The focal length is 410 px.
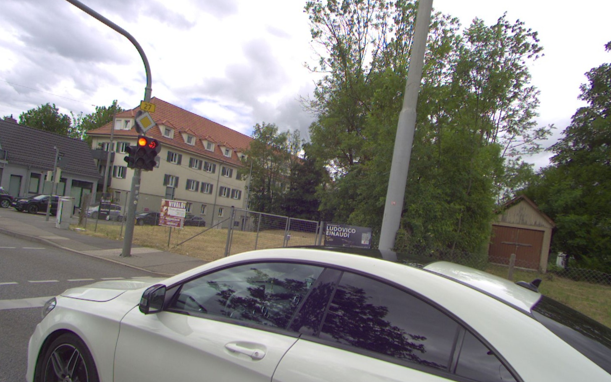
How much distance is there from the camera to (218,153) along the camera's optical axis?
6082cm

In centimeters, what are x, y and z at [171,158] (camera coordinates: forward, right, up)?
(5230, -1699, 395)

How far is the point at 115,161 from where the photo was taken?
5029 centimetres

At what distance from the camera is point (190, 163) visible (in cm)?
5511

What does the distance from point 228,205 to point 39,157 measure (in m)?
27.5

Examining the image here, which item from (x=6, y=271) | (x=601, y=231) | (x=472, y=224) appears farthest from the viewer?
(x=601, y=231)

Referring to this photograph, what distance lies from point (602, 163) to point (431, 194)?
15307 mm

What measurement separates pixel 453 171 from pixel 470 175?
535 millimetres

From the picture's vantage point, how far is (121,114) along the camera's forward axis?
5191cm

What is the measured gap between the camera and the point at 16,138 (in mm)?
38604

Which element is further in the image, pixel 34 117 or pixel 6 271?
pixel 34 117

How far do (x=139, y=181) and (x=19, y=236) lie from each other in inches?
1464

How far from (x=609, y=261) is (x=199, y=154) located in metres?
46.6

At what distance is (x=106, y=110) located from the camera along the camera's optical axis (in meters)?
62.3

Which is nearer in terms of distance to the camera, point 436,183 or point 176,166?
point 436,183

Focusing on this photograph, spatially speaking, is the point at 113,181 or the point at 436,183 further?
the point at 113,181

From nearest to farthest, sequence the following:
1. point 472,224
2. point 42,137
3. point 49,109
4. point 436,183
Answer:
1. point 436,183
2. point 472,224
3. point 42,137
4. point 49,109

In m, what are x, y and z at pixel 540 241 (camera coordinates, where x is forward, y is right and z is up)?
(21.53, 12.07, -2.52)

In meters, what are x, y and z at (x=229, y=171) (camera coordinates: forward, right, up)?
(62.52, -11.43, 2.70)

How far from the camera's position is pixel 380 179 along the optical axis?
35.1 ft

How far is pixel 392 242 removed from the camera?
31.2 feet

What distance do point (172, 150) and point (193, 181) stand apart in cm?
553

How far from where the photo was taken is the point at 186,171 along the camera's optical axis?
54.6 metres
